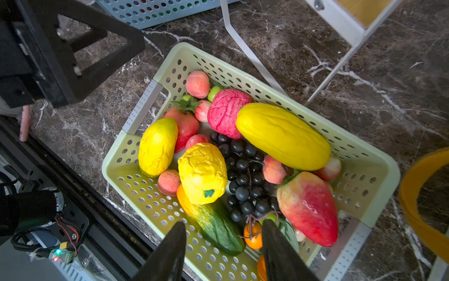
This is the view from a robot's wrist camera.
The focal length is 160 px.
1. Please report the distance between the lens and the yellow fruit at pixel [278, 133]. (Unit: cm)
16.8 centimeters
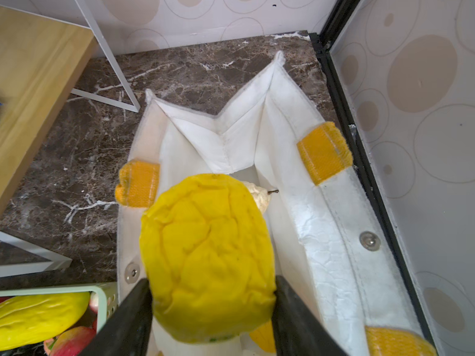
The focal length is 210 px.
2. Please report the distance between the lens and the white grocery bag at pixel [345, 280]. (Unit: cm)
16.2 centimeters
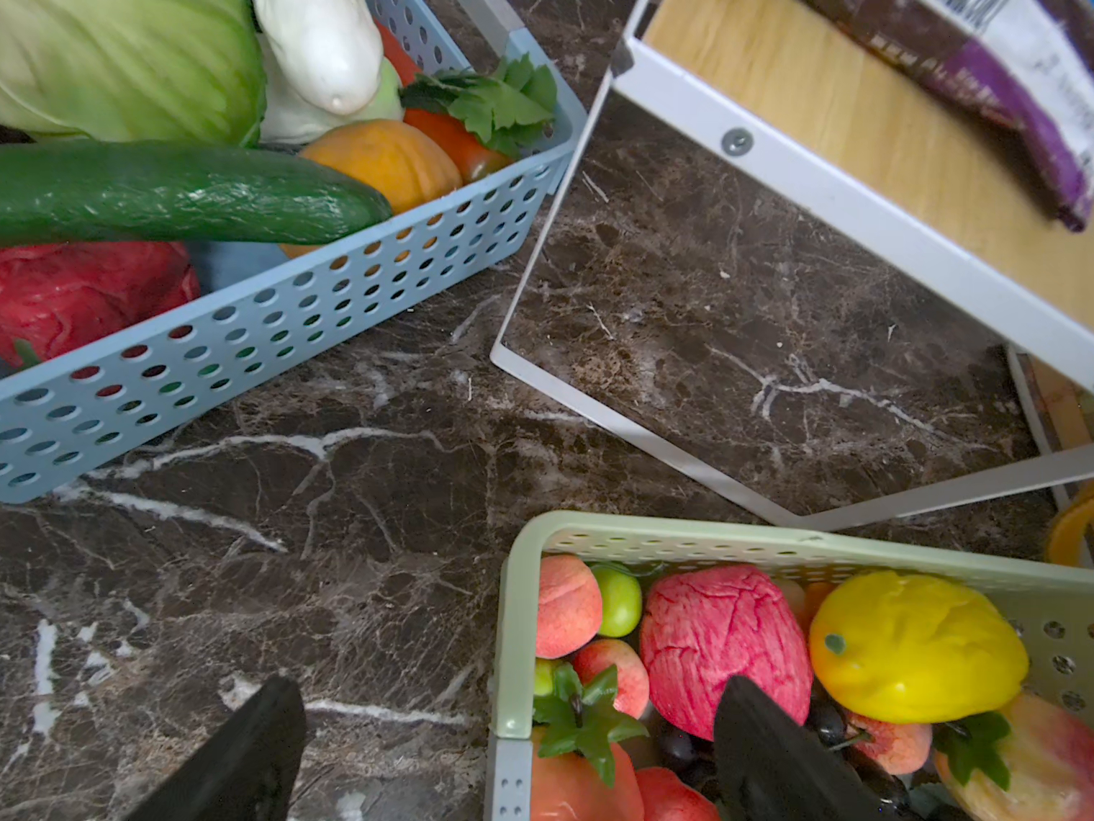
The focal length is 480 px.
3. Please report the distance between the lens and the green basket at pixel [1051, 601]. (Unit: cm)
23.6 centimeters
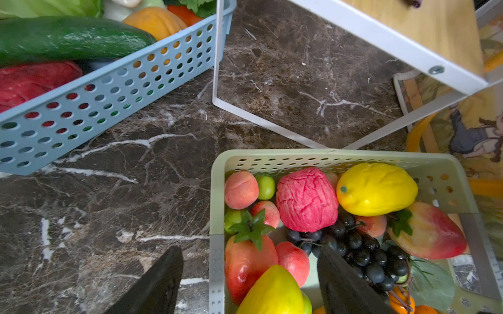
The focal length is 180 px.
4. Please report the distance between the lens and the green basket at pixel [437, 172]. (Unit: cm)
22.4 centimeters
